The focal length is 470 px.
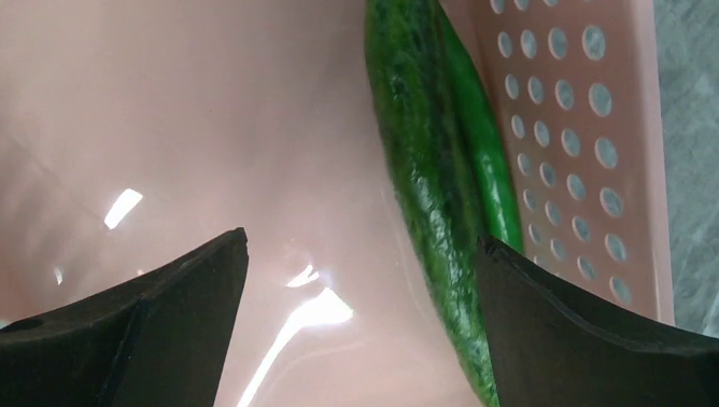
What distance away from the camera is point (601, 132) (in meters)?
0.12

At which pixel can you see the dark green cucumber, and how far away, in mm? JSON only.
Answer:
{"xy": [430, 166], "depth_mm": 154}

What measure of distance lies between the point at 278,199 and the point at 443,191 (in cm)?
6.6

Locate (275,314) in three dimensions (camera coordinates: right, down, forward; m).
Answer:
(-0.035, 0.047, 0.200)

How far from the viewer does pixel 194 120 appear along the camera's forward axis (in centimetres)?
17.0

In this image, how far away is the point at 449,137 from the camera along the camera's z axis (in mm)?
155

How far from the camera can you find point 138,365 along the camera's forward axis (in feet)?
0.28

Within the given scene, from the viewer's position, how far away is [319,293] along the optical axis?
20.0cm

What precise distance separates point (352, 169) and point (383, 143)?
0.03m

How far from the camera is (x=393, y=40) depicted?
0.14 meters

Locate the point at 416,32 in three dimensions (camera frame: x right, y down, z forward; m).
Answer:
(0.017, -0.051, 0.137)

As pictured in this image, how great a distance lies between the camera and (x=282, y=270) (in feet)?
0.64

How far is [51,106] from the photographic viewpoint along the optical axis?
6.36 inches

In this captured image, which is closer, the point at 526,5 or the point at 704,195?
the point at 526,5

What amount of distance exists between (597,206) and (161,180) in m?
0.15

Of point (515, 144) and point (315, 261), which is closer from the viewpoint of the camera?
point (515, 144)

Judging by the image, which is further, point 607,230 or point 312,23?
point 312,23

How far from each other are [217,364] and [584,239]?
0.12 metres
